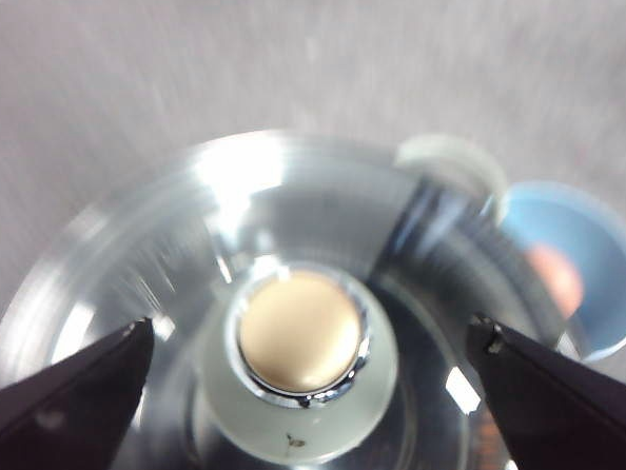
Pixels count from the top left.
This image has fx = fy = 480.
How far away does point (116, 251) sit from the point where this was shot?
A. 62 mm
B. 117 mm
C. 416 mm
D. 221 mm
D
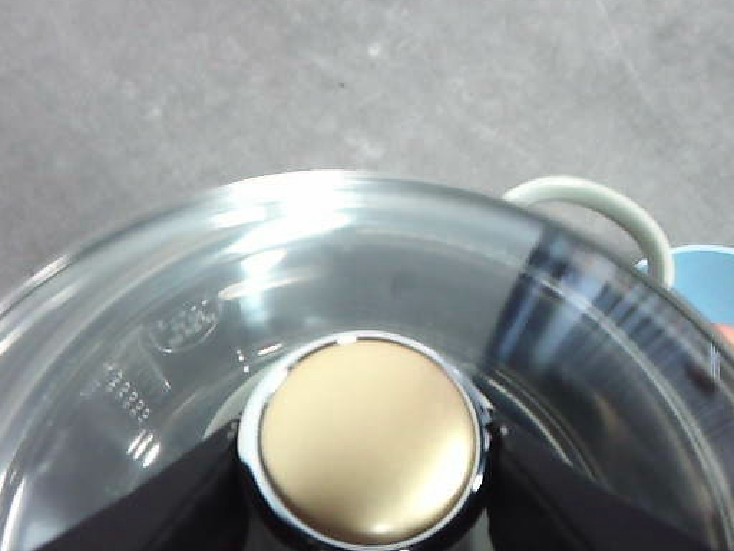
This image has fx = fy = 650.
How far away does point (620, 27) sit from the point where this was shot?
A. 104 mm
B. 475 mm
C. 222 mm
B
